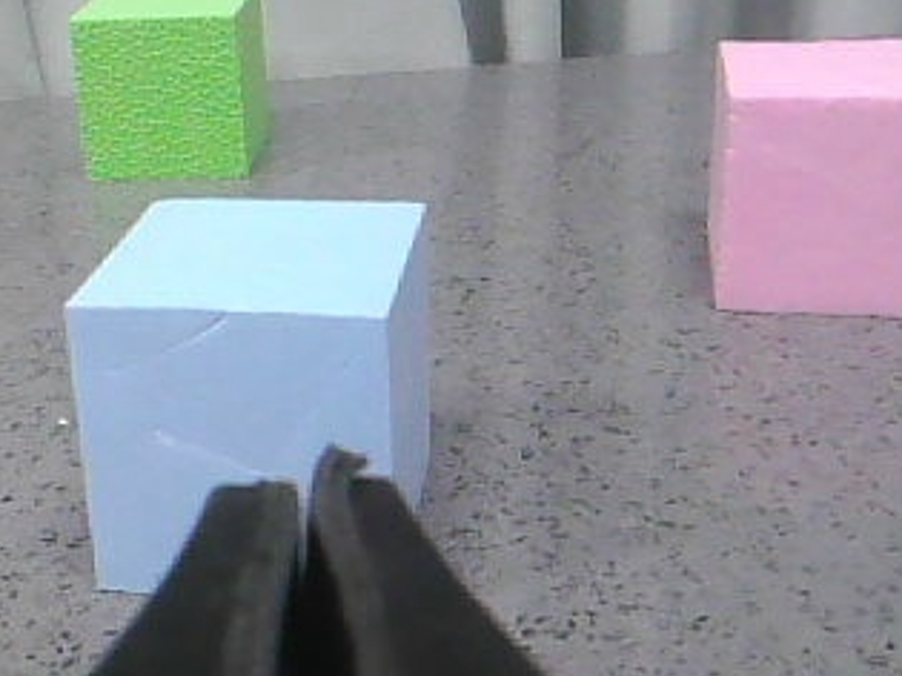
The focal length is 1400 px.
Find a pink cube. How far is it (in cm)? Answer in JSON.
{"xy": [849, 144], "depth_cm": 35.6}
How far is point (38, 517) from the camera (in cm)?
30.2
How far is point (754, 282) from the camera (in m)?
0.374
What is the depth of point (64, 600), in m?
0.273
